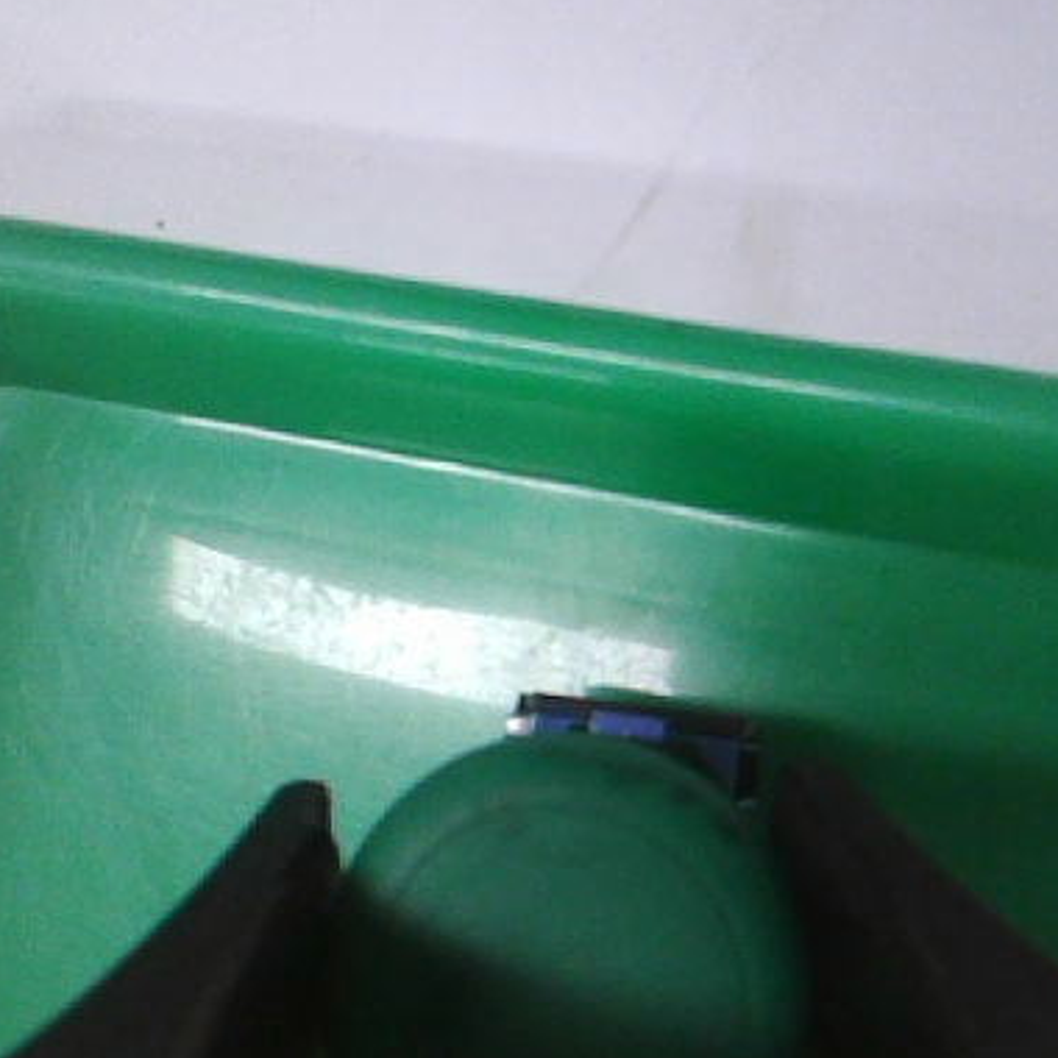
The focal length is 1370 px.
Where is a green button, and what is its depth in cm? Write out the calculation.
Pixel: (572, 995)
Opposite edges: (338, 968), (800, 968)
Span in the image = 800 - 338 = 462 px
Physical span ≈ 3.3 cm
Depth = focal length × physical span / span in the image = 1370 × 3.3 / 462 = 9.8 cm
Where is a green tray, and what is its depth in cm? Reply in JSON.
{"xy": [257, 522], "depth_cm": 20.5}
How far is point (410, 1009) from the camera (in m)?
0.100
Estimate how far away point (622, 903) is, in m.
0.100
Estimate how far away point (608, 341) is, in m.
0.171
